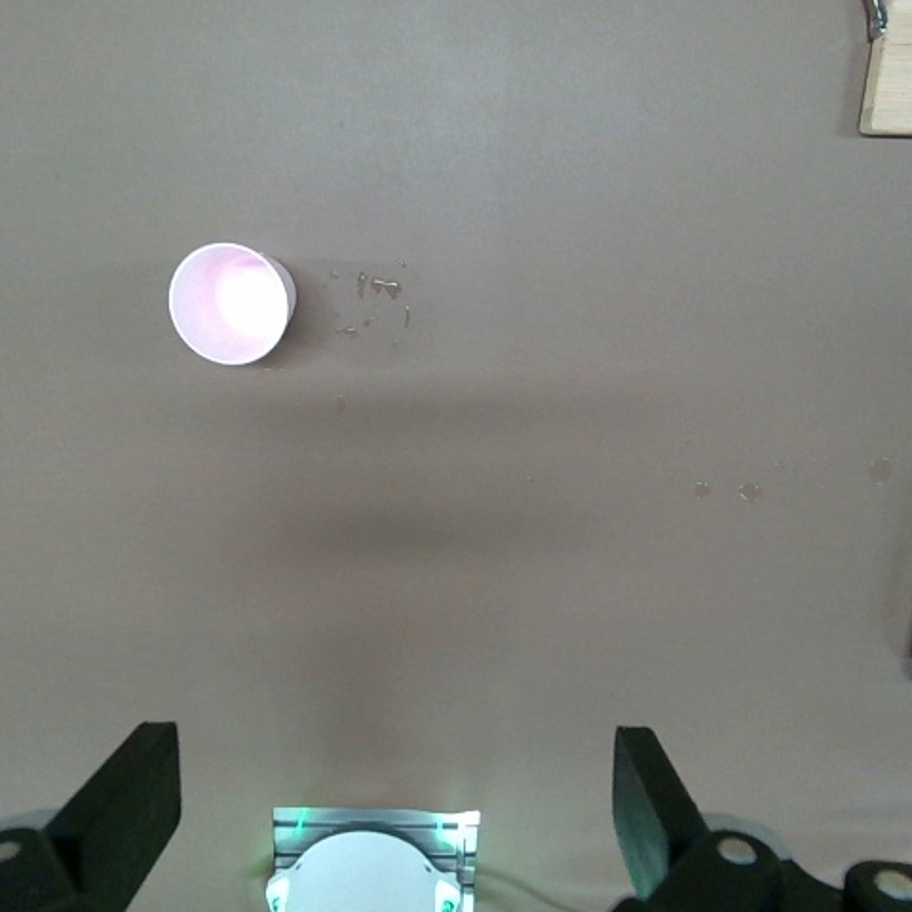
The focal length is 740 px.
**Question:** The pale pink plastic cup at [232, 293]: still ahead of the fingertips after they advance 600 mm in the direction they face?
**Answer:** nope

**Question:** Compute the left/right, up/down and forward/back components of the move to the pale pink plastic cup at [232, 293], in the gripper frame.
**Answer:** 14.6 cm left / 15.3 cm up / 38.6 cm forward

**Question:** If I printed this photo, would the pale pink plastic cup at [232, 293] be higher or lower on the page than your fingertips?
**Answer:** higher

